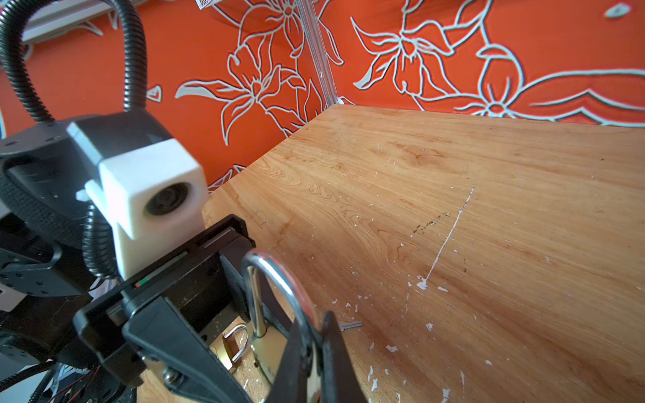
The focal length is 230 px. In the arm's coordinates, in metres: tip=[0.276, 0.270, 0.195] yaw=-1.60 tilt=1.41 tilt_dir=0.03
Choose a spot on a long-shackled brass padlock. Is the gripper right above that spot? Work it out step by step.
Long-shackled brass padlock: at (267, 339)
Going straight down, the gripper lands at: (312, 323)
Gap right in the picture ≈ -0.038 m
Gap up in the picture ≈ 0.012 m (as if seen from straight overhead; perspective puts the point's pixel below the landing spot)
Picture right, in the arm's axes = (cos(yaw), sin(yaw)) = (cos(-1.60), sin(-1.60)) = (-0.029, -1.000)
Picture up, in the arm's axes = (-sin(yaw), cos(yaw)) = (1.000, -0.029)
Move = gap right * picture right + gap up * picture up = -0.038 * (-0.029, -1.000) + 0.012 * (1.000, -0.029) = (0.013, 0.038) m
Target = tip + move = (0.276, 0.270) + (0.013, 0.038) = (0.289, 0.308) m
Length of the move = sqrt(0.013^2 + 0.038^2) = 0.040 m
Lined up (within 0.02 m)? 0.040 >= 0.02, so no
